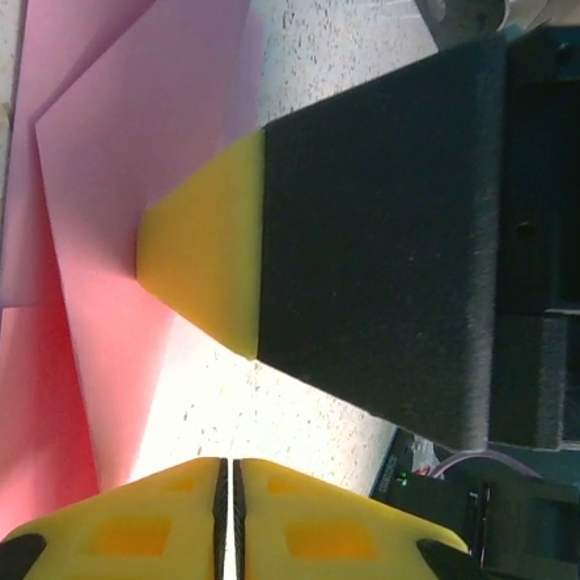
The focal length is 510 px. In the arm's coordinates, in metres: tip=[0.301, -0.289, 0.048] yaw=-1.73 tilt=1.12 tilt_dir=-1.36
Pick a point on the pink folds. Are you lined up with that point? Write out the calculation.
Pink folds: pixel (132, 136)
Where the gripper would land, going straight down: (73, 438)
Offset right in the picture ≈ 0.021 m
Offset up in the picture ≈ 0.066 m
Picture right, in the arm's axes = (cos(yaw), sin(yaw)) = (cos(-1.73), sin(-1.73)) = (-0.159, -0.987)
Picture up, in the arm's axes = (-sin(yaw), cos(yaw)) = (0.987, -0.159)
Move = offset right · picture right + offset up · picture up = 0.021 · (-0.159, -0.987) + 0.066 · (0.987, -0.159) = (0.062, -0.031) m
New position = tip + move = (0.301, -0.289) + (0.062, -0.031) = (0.363, -0.320) m
Distance to move = √(0.062² + (-0.031)²) = 0.069 m
Lined up (within 0.02 m)? 0.069 ≥ 0.02, so no
